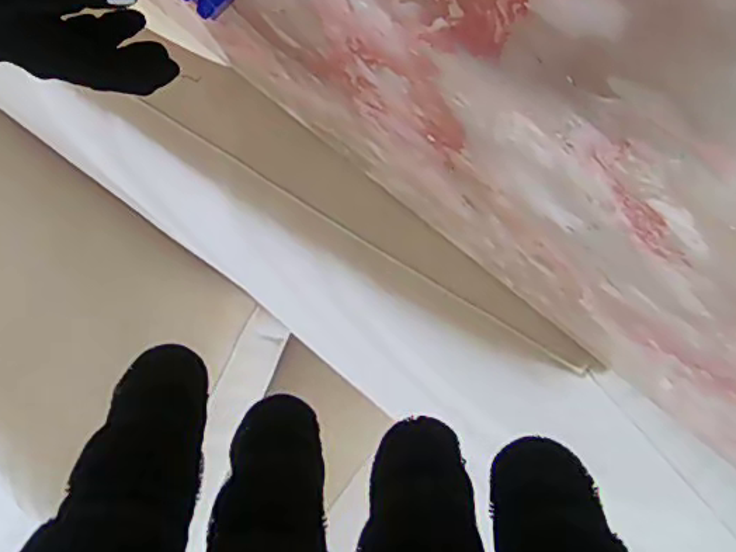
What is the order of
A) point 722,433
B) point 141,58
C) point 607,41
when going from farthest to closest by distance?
1. point 722,433
2. point 141,58
3. point 607,41

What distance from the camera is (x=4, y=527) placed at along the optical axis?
53.5 centimetres

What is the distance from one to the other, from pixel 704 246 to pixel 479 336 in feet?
0.82

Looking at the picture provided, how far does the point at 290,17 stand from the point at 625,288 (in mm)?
214

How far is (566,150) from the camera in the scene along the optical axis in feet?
1.04

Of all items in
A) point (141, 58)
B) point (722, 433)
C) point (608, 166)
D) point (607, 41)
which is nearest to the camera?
point (607, 41)

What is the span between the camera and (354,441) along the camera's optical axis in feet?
1.75

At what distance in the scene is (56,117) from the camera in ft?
1.94

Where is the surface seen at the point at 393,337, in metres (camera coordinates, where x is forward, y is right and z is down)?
(0.546, 0.015, 0.041)

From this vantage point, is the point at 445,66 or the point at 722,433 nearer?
the point at 445,66

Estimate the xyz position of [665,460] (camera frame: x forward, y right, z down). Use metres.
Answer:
(0.535, 0.179, 0.112)

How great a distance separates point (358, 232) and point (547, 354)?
14.8cm

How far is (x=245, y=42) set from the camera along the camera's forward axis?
1.619 feet

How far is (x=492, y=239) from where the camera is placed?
0.48 metres

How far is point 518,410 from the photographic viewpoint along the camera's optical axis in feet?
1.77

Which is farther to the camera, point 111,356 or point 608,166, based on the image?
point 111,356

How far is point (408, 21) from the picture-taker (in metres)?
0.32

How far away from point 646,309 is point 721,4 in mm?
230

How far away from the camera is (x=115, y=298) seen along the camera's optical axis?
1.823 feet

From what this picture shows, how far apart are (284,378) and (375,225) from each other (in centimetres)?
12.7

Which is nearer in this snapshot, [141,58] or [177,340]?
[141,58]

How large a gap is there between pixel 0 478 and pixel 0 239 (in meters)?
0.18

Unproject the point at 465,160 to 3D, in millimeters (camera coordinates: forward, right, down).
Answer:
(402, 47, -59)
